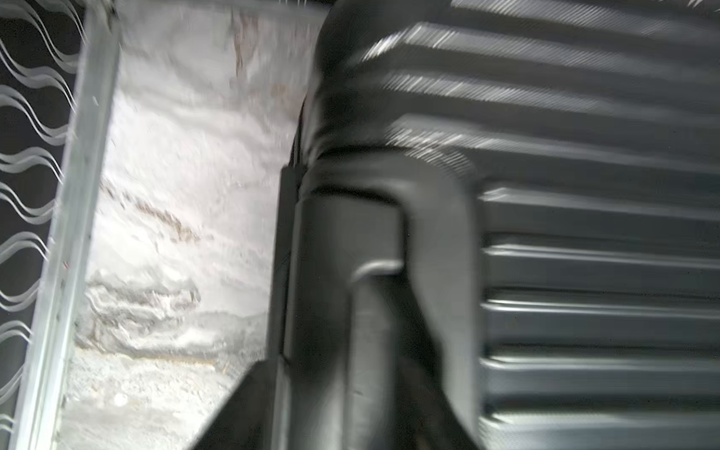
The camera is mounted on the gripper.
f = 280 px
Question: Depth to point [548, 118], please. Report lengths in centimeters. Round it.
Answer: 12

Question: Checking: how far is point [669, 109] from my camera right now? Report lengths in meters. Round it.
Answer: 0.13

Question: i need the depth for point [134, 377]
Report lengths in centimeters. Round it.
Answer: 26

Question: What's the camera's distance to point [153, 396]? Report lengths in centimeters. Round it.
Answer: 26

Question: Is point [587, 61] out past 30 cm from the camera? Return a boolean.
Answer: False

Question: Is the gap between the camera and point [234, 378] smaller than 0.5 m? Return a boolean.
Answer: True

